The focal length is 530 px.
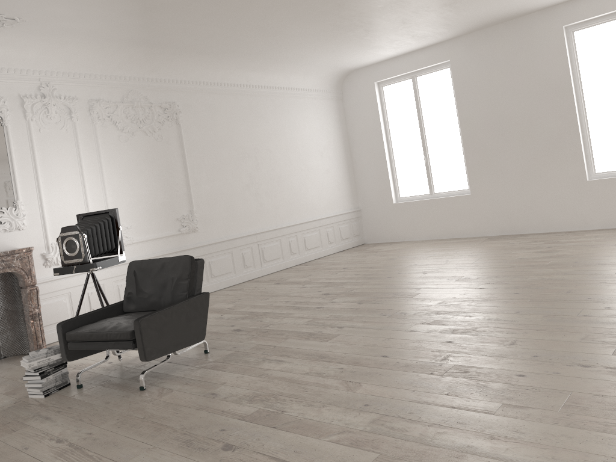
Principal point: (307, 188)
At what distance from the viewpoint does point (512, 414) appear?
2941 millimetres

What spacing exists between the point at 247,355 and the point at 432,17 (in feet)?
20.2

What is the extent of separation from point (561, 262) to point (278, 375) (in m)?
4.29

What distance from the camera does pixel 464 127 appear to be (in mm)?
10193

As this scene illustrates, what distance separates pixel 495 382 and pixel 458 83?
25.3 ft

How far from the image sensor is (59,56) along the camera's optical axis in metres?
7.05

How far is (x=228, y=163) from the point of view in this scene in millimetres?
9176

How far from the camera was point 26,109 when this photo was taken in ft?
22.0

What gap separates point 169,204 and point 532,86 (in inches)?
256

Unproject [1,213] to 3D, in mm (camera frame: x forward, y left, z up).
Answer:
(6381, 3678, -298)

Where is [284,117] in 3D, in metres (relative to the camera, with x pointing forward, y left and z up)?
(10.42, 0.45, 1.39)

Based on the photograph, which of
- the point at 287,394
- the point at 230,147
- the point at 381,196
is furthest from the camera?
the point at 381,196

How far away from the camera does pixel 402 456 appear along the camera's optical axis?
268 centimetres

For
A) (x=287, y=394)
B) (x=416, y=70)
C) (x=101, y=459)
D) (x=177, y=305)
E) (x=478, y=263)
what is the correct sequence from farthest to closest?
(x=416, y=70), (x=478, y=263), (x=177, y=305), (x=287, y=394), (x=101, y=459)

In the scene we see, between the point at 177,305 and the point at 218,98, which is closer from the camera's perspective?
the point at 177,305

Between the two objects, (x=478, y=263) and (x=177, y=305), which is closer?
(x=177, y=305)

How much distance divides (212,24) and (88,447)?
5455 mm

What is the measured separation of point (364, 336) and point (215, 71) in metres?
5.79

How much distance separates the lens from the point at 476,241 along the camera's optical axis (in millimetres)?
9632

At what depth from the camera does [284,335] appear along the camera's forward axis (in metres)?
5.30

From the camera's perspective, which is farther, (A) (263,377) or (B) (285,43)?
(B) (285,43)

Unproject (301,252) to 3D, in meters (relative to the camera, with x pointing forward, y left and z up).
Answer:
(10.29, 0.13, -1.24)

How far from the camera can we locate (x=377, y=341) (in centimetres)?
464
